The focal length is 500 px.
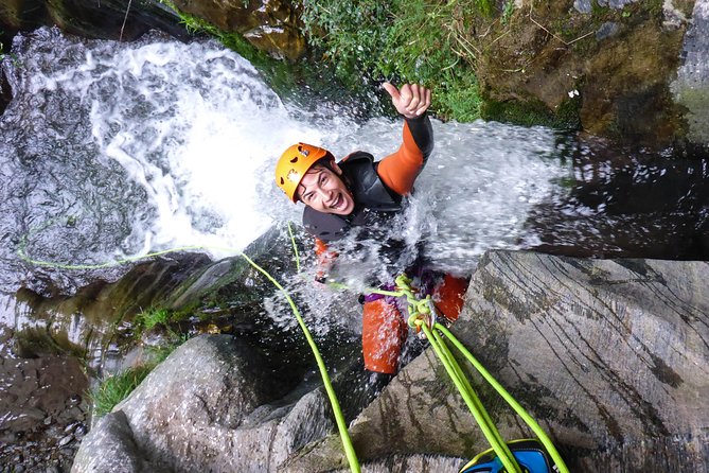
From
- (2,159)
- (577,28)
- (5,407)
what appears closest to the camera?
(577,28)

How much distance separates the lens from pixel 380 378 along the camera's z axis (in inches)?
134

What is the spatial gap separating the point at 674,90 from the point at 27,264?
6487mm

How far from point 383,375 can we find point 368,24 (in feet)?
10.6

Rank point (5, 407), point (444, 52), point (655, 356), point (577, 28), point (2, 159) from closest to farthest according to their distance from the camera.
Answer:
point (655, 356), point (577, 28), point (444, 52), point (5, 407), point (2, 159)

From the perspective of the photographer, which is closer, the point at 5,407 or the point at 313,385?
the point at 313,385

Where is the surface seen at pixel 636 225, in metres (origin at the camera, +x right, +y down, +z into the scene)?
(1.88, -0.07, 3.35)

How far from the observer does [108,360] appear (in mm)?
4609

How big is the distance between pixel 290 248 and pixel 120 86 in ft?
11.8

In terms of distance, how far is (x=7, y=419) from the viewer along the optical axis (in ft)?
17.0

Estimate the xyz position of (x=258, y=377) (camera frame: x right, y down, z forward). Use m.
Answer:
(-0.67, 0.98, 3.49)

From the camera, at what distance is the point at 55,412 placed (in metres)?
5.15

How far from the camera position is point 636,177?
3404 millimetres

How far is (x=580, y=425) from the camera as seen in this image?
1.76 meters

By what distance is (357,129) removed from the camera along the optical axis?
529 centimetres

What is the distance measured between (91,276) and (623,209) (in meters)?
5.31

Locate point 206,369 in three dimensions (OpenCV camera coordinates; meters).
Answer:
(-1.00, 0.89, 3.37)

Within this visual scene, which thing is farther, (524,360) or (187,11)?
(187,11)

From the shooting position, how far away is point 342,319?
14.1ft

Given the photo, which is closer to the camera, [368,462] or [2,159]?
[368,462]

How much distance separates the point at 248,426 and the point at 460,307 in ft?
5.51

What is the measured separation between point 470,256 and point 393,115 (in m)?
1.94

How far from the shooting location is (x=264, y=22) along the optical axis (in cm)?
511
